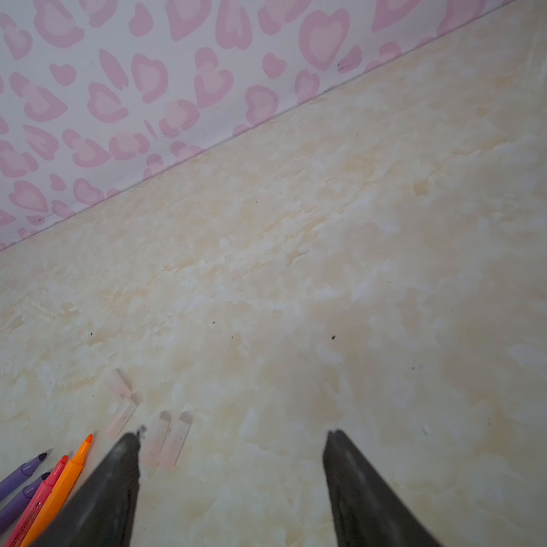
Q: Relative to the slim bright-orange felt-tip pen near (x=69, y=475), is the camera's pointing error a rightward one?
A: Yes.
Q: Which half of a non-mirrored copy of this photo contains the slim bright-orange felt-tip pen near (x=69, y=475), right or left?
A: Left.
